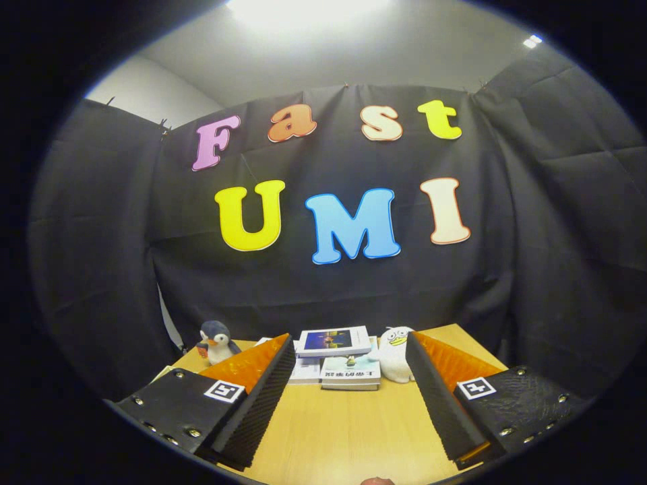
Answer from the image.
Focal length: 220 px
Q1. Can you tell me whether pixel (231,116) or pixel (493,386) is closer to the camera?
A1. pixel (493,386)

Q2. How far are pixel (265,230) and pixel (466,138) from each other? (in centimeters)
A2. 108.0

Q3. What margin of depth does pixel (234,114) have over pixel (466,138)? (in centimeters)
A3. 21.7

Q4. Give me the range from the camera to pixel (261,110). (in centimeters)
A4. 98.7

